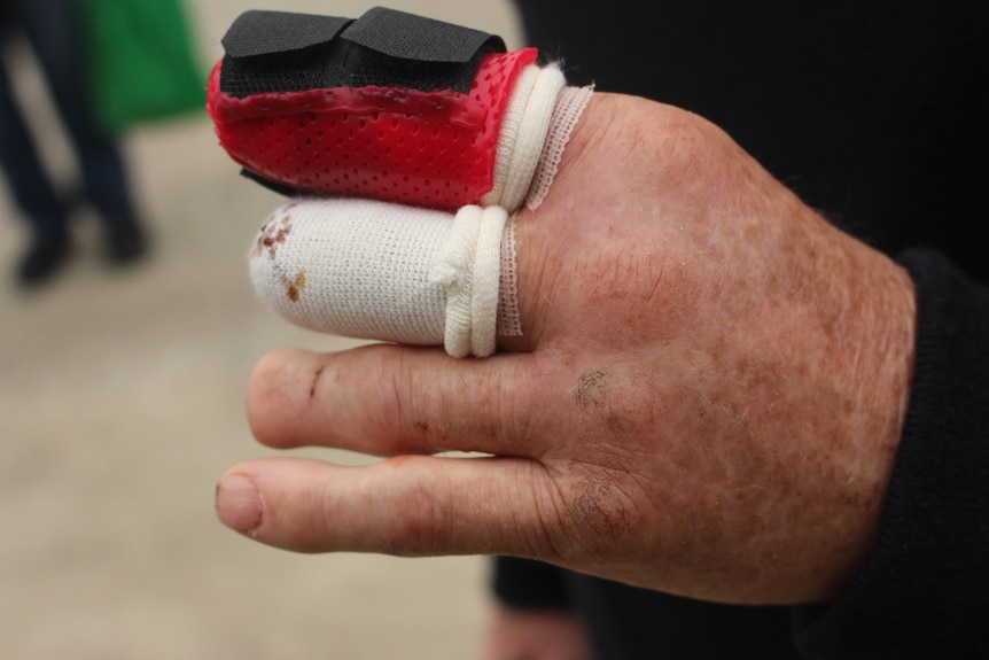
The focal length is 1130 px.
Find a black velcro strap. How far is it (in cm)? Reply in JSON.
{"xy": [419, 37], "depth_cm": 22.4}
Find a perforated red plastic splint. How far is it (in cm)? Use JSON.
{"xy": [371, 132], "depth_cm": 22.5}
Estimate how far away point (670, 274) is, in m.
0.22
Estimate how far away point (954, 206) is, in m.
0.28
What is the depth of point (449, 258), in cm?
22.3
